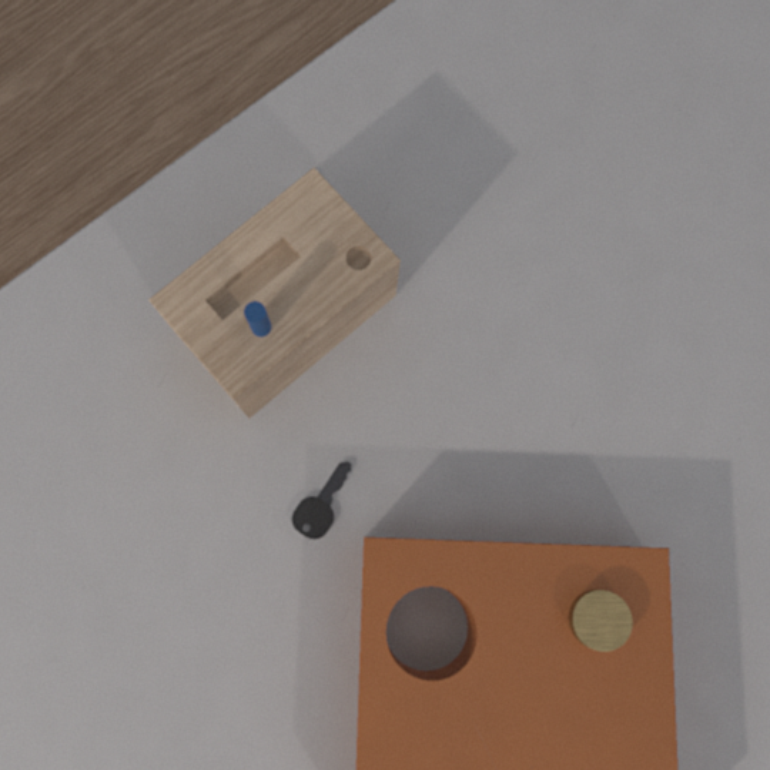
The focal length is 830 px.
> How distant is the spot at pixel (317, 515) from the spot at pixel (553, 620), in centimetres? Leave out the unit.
12
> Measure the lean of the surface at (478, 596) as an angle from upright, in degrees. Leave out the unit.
90
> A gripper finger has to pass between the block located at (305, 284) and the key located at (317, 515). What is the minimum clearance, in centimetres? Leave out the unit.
5
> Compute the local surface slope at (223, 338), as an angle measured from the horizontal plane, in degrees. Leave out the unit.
0
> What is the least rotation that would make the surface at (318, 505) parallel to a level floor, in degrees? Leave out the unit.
2
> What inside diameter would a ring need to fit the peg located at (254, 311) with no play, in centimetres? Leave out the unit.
1
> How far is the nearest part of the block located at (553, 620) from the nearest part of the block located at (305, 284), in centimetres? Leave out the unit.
8
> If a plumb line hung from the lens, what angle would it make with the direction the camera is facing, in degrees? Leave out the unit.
12
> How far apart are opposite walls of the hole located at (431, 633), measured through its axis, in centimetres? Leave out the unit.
4
